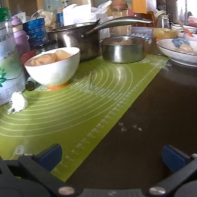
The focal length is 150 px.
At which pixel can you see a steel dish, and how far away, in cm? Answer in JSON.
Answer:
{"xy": [123, 49], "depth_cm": 39.4}

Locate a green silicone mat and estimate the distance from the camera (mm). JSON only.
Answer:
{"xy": [62, 113], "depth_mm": 268}

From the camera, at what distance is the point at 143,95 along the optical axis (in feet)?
0.94

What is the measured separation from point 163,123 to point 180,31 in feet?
1.58

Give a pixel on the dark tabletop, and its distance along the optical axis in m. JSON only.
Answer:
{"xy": [185, 111], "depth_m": 0.233}

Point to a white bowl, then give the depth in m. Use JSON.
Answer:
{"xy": [53, 67], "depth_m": 0.284}

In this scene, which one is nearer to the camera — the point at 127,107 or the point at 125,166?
the point at 125,166

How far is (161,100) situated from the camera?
0.27 m

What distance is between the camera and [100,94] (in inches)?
11.95

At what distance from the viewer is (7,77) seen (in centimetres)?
31.1

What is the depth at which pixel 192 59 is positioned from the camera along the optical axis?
0.34 meters

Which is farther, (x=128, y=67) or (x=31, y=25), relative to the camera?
(x=31, y=25)

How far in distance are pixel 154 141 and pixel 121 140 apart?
0.138ft

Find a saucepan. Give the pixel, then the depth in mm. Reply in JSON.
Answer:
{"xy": [79, 42], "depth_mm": 438}

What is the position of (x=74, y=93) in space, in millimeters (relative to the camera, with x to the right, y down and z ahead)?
(-47, -10, 319)

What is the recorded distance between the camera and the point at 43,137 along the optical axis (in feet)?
0.75

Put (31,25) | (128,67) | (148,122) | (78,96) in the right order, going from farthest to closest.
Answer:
1. (31,25)
2. (128,67)
3. (78,96)
4. (148,122)

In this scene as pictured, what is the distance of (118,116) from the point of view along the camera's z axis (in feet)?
0.81

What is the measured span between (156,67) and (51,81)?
0.24 metres

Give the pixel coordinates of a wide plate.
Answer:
(189, 52)

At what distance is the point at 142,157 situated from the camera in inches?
7.01

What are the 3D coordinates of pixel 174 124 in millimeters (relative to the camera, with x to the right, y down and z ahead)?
(106, 37, 214)

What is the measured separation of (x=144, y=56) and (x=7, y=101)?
1.207ft
